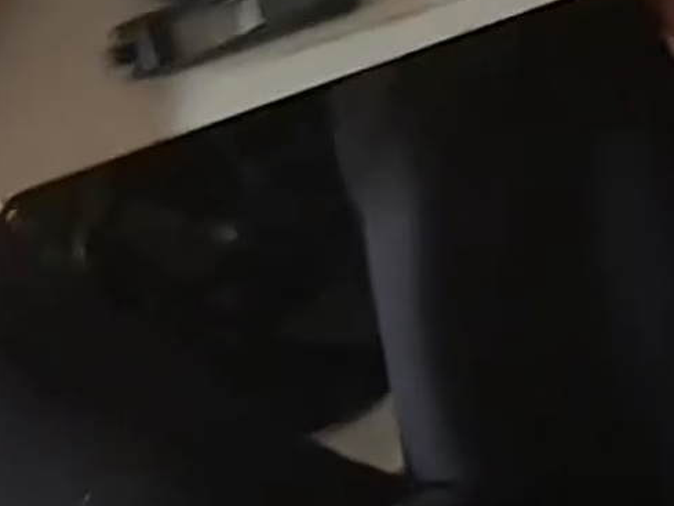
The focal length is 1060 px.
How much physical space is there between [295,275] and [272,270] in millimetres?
14

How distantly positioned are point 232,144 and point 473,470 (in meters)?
0.242

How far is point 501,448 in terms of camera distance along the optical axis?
48.6cm

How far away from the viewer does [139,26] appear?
29.0 cm

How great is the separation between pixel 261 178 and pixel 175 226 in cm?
5.8

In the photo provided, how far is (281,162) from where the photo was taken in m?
0.613

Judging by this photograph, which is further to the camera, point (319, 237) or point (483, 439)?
point (319, 237)

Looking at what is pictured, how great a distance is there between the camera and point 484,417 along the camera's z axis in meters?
0.486

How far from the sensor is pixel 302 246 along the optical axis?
0.612 metres

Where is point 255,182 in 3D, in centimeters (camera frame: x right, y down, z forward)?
(-4.7, -4.1, 61.4)

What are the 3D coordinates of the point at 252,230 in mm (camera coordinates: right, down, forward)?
(-49, -13, 613)

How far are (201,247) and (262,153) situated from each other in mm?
65

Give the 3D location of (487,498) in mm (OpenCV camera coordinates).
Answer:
(68, 111, 485)

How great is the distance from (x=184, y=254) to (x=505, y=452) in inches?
8.87

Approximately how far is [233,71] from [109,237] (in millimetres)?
324

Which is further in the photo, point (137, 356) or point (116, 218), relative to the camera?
point (116, 218)

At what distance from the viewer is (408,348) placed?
49.1cm

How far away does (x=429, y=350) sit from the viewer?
0.487 meters

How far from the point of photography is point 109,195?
621mm

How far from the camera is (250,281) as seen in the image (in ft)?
1.996
